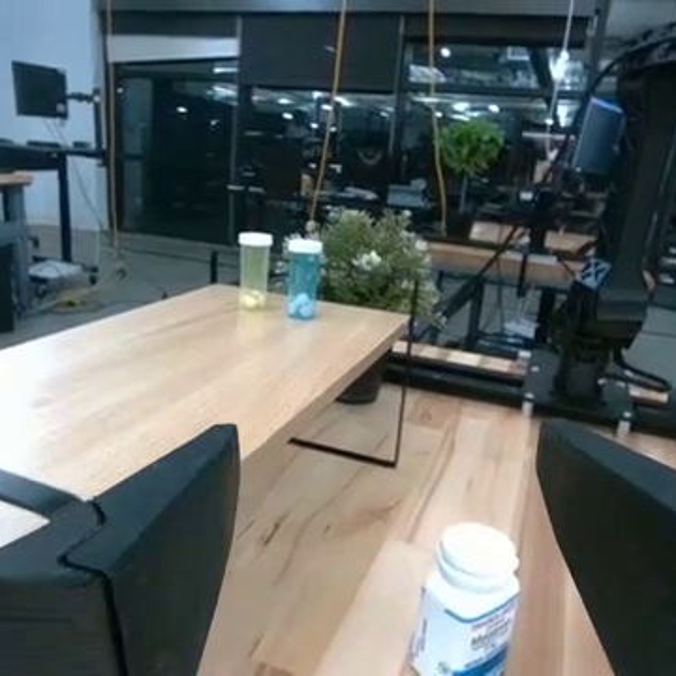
- If I want to set a napkin beside the white bottle seen at 470,590 on the side facing the small bottle seen at 303,246, which side of the white bottle seen at 470,590 is that in the image, left or right?
[A] left [B] right
- A
- Should I advise someone starting from the white bottle seen at 470,590 to search to the left in the image for the small bottle seen at 303,246?
[A] no [B] yes
- B
- Moving the small bottle seen at 303,246 and the white bottle seen at 470,590 only sideways so that one eclipses the other as seen from the camera, which gets eclipsed, the small bottle seen at 303,246 or the white bottle seen at 470,590?
[A] the white bottle [B] the small bottle
- B
